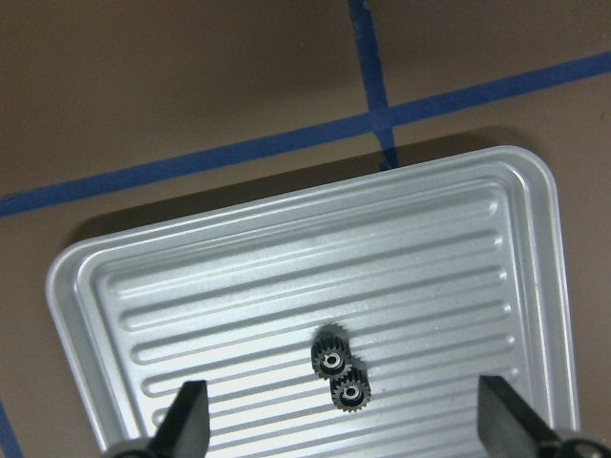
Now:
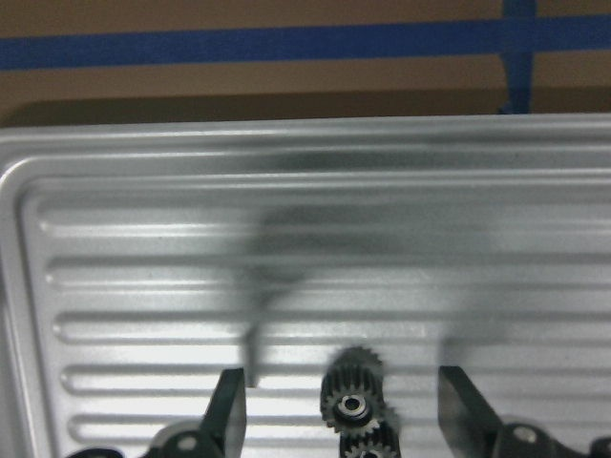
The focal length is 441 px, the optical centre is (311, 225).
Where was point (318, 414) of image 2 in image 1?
[313, 372]
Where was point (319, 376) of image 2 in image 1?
[308, 348]
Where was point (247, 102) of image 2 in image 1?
[228, 190]
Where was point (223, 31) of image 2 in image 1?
[204, 151]
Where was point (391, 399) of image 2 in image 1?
[356, 352]
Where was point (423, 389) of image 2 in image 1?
[374, 341]
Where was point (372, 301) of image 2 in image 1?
[331, 293]
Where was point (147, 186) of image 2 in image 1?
[175, 254]
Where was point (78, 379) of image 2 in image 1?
[153, 386]
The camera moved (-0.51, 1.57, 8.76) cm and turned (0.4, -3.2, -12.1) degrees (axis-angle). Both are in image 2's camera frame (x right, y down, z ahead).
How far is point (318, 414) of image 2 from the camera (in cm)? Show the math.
Match in image 1: (313, 372)
Lens distortion: small
With the camera's turn undone = (313, 372) rotated by (-0.4, 3.2, 12.1) degrees = (306, 375)
Disparity in y = 375 - 414 = -39 px
Pixels from centre = 375 - 225 = 150 px
Depth = (focal length * move down - pixels from centre * move ahead) / disparity = (441 * 1.57 - 150 * 8.76) / (-39) = (692.37 - 1314) / (-39) = -621.63 / (-39) = 15.9 cm
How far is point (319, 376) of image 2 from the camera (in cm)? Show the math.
Match in image 1: (308, 348)
Lens distortion: small
With the camera's turn undone = (308, 348) rotated by (-0.4, 3.2, 12.1) degrees = (306, 350)
Disparity in y = 350 - 376 = -26 px
Pixels from centre = 350 - 225 = 125 px
Depth = (focal length * move down - pixels from centre * move ahead) / disparity = (441 * 1.57 - 125 * 8.76) / (-26) = (692.37 - 1095) / (-26) = -402.63 / (-26) = 15.5 cm
